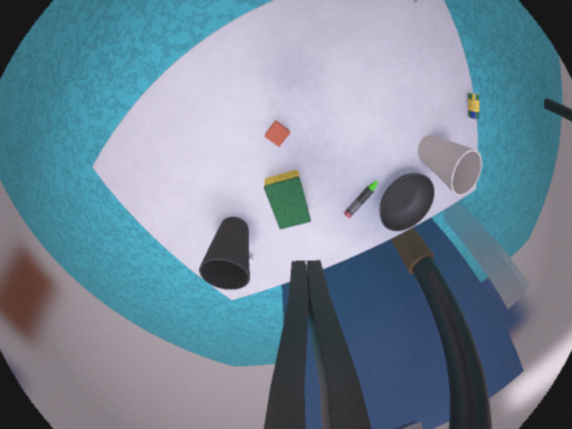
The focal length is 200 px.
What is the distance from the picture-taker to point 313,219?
0.364m

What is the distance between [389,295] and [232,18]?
141.1 centimetres

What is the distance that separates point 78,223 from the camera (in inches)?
48.87

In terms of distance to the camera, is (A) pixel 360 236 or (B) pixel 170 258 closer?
(A) pixel 360 236

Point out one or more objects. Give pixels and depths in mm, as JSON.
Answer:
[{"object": "cup", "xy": [231, 250], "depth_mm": 272}, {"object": "battery", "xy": [473, 105], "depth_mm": 205}, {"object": "marker", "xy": [361, 199], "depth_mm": 325}, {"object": "sponge", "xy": [287, 199], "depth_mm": 297}, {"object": "cube", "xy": [277, 133], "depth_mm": 245}, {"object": "bowl", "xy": [407, 201], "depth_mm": 346}]

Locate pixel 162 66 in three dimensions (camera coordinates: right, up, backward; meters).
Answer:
(-0.664, 0.796, -0.695)

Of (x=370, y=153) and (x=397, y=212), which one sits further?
(x=397, y=212)

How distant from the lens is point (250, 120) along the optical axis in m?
0.254

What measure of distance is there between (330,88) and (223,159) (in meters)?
0.190

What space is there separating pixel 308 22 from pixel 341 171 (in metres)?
0.238

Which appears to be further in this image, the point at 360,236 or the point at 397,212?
the point at 360,236

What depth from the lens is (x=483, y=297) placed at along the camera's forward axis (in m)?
0.370

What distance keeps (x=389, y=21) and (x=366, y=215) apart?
13.85 inches

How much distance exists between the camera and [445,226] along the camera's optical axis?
4.889 ft

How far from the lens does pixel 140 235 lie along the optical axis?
1.356 meters

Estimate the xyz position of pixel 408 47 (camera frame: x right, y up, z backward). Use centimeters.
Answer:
(18.8, 25.7, -18.1)

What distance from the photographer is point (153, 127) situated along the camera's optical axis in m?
0.242

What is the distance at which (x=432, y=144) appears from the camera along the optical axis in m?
0.244
